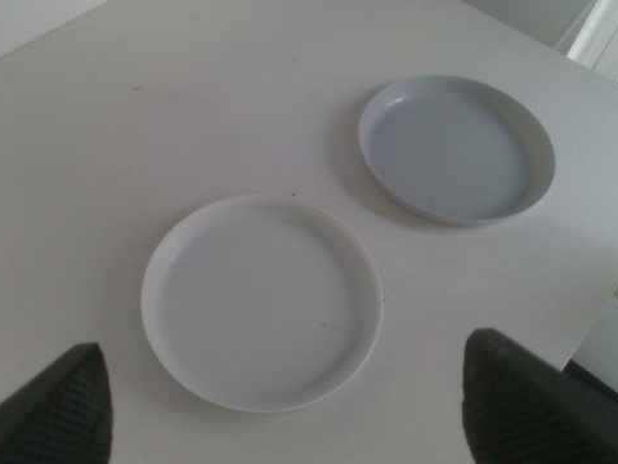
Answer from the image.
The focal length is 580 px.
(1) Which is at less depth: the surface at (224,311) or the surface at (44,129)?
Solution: The surface at (224,311), it seems.
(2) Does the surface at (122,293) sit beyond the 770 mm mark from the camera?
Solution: nope
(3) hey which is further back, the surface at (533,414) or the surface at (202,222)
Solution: The surface at (202,222) is more distant.
